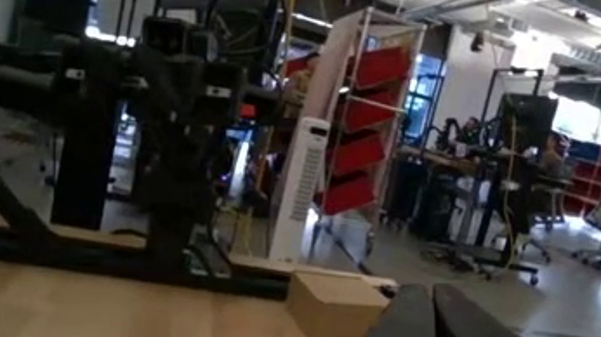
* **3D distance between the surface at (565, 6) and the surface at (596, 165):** 1.6 metres
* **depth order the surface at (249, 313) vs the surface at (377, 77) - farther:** The surface at (377, 77)
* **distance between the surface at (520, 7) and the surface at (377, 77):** 2.2 metres
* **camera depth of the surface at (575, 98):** 5.8 metres
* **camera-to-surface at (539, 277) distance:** 4.9 metres
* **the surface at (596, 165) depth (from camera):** 5.6 metres
